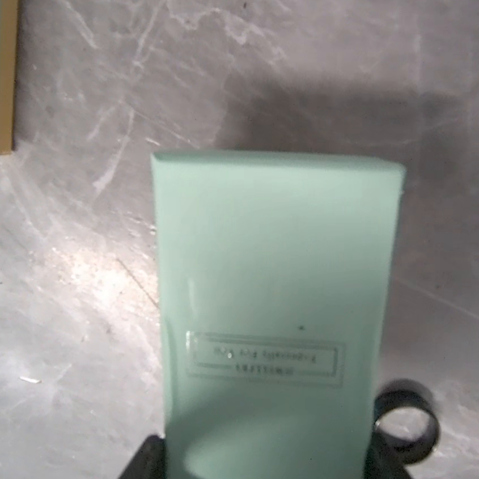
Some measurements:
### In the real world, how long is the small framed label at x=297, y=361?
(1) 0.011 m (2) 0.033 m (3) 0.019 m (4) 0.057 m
2

